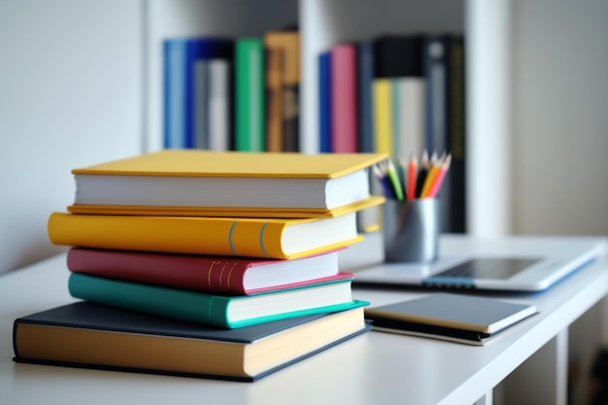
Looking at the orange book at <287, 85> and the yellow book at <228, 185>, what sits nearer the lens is the yellow book.
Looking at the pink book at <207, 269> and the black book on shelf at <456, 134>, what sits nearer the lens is the pink book.
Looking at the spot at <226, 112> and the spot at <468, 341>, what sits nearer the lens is the spot at <468, 341>.
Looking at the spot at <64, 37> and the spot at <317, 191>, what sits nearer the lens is the spot at <317, 191>.
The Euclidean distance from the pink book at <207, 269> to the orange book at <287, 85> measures 1135 mm.
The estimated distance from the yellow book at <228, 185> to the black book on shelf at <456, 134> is 994 mm.
